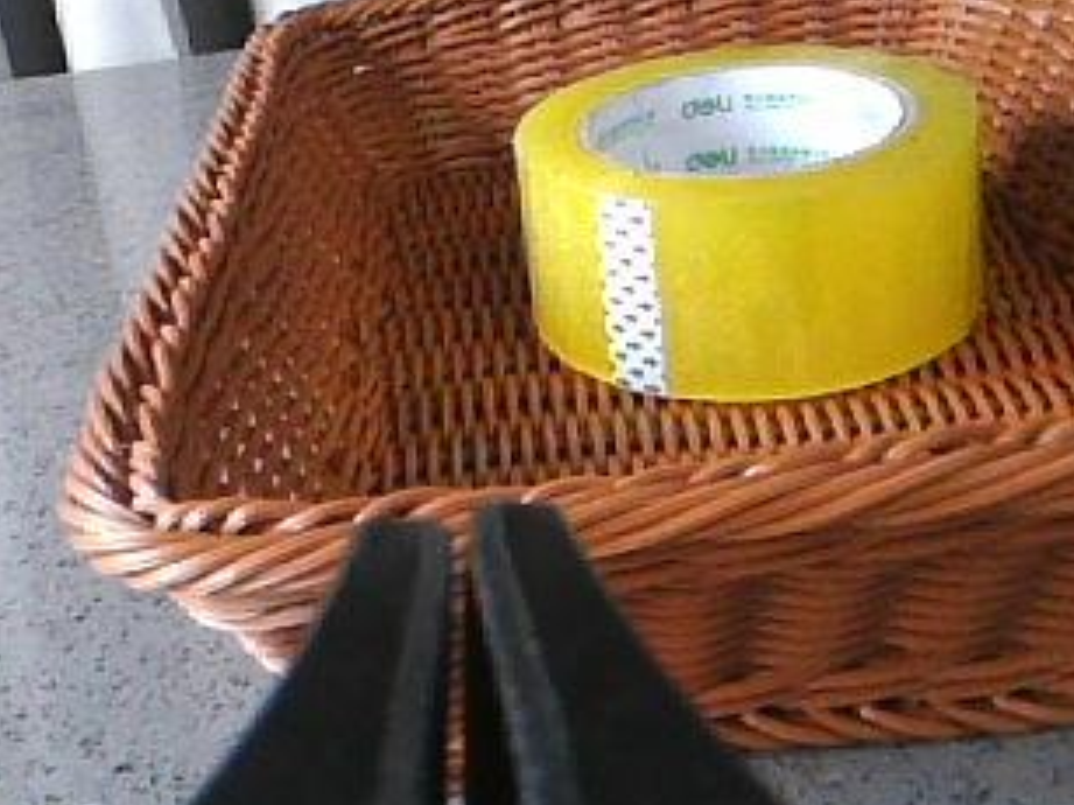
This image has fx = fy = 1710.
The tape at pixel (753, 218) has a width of 0.105 m.
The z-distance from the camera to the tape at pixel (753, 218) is 0.372 m.
